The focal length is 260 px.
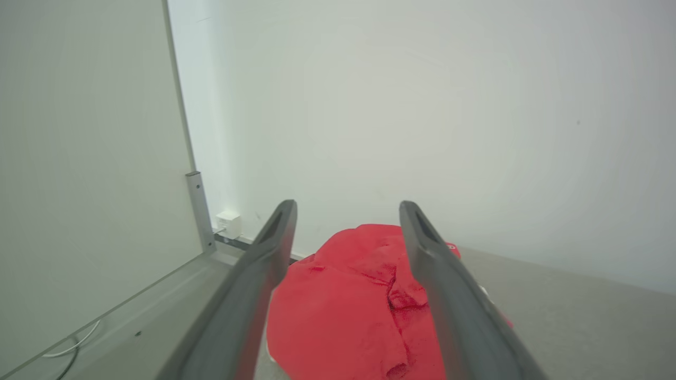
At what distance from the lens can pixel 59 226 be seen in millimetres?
547

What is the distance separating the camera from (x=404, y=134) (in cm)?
64.5

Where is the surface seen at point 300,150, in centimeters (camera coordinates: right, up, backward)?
(-11.2, 11.8, -77.9)

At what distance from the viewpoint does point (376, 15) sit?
601 mm

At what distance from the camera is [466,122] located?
1.911 ft

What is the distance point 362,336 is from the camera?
252mm

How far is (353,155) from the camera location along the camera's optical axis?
71.3cm

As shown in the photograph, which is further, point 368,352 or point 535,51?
point 535,51

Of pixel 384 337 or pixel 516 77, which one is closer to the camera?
pixel 384 337

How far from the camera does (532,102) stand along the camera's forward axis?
1.718ft

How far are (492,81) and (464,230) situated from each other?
0.347 meters

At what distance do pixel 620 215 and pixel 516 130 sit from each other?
278 millimetres

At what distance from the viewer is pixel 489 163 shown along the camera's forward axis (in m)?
0.583

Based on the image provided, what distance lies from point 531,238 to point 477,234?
0.115 m

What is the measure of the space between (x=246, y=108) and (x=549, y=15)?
776mm

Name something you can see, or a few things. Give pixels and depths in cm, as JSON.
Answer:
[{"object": "pale partition panel", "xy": [83, 158], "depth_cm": 58.0}, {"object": "garment", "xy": [349, 306], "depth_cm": 28.1}]

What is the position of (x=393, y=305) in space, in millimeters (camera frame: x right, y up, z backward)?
(61, -130, -280)

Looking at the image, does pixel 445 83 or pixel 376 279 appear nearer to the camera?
pixel 376 279
